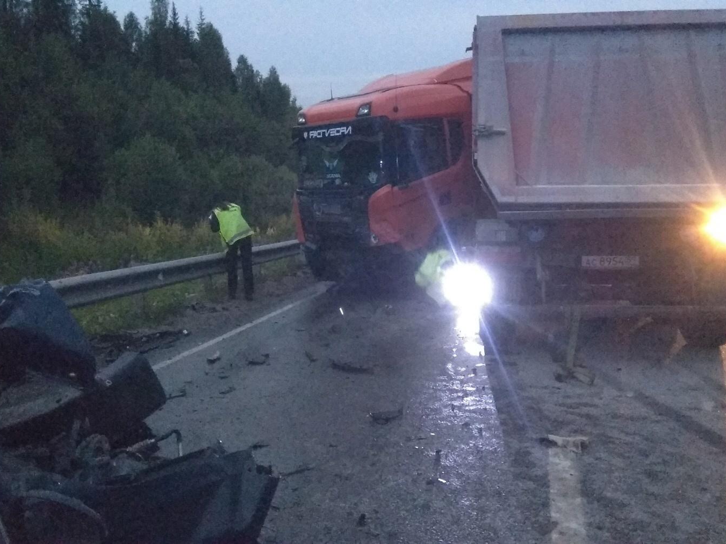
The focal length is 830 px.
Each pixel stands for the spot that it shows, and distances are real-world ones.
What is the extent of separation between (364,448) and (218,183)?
35426 millimetres

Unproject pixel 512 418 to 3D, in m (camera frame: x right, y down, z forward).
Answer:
(1.08, 1.06, 5.99)

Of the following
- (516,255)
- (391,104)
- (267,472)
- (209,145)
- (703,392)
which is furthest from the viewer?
(209,145)

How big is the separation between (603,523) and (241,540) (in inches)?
70.7

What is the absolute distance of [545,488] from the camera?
15.1 feet

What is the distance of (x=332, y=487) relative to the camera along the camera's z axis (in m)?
4.76

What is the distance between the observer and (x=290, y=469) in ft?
16.7

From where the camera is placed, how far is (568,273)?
8012 millimetres

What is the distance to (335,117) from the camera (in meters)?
12.5

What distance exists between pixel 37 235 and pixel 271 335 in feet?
41.2

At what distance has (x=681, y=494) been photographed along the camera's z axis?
174 inches

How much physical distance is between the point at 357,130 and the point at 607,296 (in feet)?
17.1

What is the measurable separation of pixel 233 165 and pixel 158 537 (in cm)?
4054

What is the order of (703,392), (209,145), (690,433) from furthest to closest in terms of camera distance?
(209,145)
(703,392)
(690,433)

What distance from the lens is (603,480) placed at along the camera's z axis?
469 cm

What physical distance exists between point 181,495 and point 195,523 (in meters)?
0.13

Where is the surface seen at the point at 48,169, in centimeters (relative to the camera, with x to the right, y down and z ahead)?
(-1301, -425, 3533)

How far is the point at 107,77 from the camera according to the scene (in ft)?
184

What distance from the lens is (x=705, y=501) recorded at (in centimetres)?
433

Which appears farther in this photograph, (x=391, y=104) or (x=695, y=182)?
(x=391, y=104)

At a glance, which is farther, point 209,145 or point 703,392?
point 209,145

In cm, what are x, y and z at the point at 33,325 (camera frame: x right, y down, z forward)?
(-184, 30, 479)
